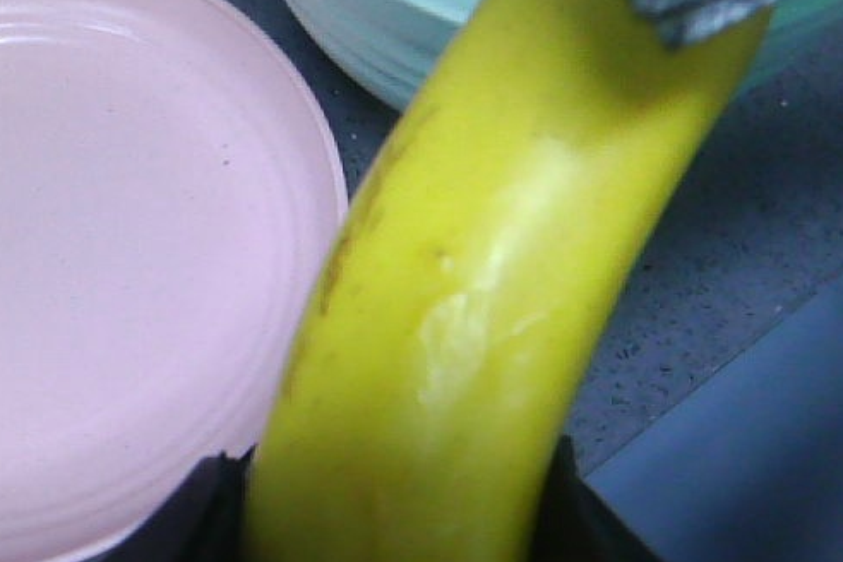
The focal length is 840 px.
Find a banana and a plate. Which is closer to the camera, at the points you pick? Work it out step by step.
Banana: at (508, 206), depth ≈ 9.9 cm
Plate: at (100, 189), depth ≈ 26.3 cm
Depths: 9.9 < 26.3
Closer: banana
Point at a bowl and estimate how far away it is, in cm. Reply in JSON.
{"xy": [386, 21], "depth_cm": 19.3}
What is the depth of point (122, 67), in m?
0.277
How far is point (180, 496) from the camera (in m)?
0.107
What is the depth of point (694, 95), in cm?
10.6
